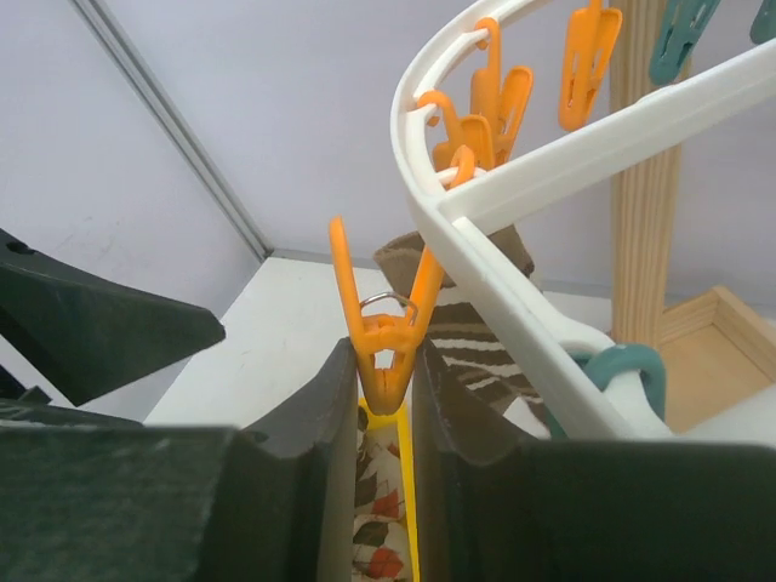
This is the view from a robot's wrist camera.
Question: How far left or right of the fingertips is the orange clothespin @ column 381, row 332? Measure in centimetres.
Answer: left 0.1

